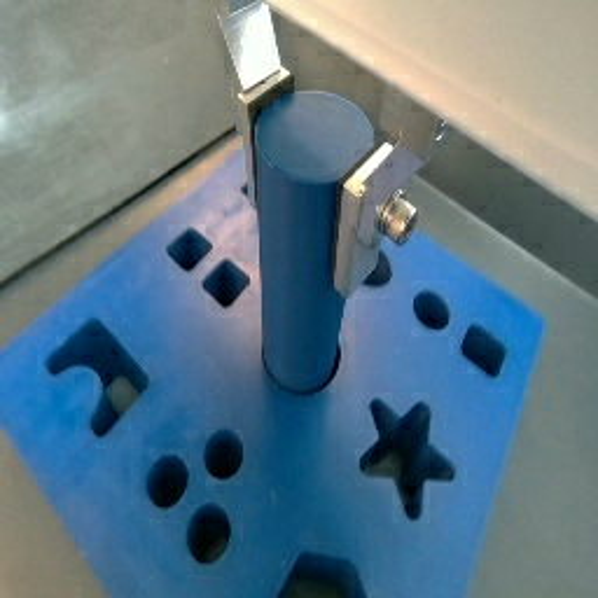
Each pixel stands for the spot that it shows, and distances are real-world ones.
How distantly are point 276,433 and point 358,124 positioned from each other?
113 mm

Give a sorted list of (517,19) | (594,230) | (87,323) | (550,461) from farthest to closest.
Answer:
(594,230) > (550,461) > (87,323) > (517,19)

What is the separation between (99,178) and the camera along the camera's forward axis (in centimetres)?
31.0

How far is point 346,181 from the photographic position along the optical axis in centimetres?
10.9

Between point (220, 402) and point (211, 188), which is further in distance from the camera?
point (211, 188)

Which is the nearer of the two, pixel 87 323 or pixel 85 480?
pixel 85 480

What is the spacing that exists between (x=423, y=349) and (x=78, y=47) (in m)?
0.33

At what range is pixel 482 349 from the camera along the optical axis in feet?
0.73

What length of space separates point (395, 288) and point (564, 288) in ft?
0.60

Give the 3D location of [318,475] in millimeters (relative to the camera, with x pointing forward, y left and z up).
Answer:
(170, -12, -62)

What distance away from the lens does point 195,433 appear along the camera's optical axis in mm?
176

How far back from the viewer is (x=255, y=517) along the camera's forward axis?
0.16 metres

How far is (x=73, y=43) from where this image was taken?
30.3 cm

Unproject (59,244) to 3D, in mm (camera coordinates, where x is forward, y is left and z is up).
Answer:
(293, 189, 33)

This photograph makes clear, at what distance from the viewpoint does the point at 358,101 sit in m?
0.39

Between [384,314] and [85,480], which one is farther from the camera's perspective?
[384,314]

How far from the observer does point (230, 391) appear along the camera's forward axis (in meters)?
0.19

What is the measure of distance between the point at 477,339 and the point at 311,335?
0.13 metres

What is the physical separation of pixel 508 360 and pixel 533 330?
0.093ft

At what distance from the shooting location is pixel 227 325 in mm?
207

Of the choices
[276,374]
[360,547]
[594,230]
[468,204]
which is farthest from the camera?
[468,204]

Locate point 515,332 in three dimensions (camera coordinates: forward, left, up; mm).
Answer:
(216, -133, -15)

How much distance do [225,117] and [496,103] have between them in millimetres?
350
